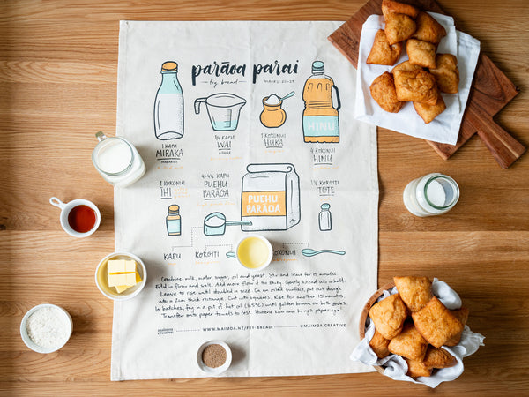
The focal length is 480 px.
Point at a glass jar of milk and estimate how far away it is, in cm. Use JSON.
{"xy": [117, 161], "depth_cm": 90.2}
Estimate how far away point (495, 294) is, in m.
0.963
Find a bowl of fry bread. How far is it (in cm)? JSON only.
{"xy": [413, 325], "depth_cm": 87.1}
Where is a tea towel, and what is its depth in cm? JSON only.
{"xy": [243, 196], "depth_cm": 94.8}
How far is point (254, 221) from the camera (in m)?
0.946
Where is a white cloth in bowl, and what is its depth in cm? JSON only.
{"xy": [399, 363], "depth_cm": 86.4}
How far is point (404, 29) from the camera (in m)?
0.909
